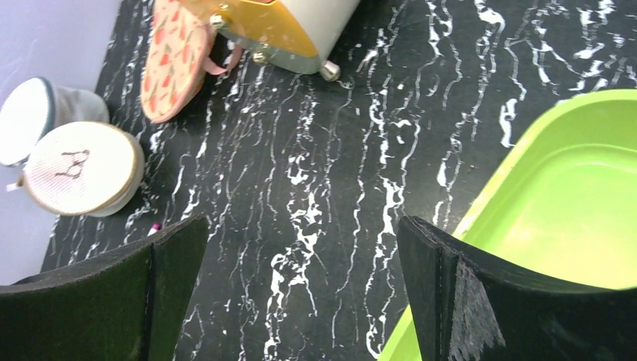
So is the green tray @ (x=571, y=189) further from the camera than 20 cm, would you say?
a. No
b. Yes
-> b. Yes
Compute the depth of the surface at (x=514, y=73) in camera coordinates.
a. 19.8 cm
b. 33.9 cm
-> b. 33.9 cm
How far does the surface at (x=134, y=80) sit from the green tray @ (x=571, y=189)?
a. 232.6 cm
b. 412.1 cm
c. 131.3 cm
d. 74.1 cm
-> d. 74.1 cm
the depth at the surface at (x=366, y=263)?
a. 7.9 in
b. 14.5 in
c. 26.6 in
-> b. 14.5 in
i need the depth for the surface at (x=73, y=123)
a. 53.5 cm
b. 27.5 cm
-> a. 53.5 cm
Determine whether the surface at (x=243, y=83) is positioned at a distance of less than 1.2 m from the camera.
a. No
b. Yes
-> b. Yes
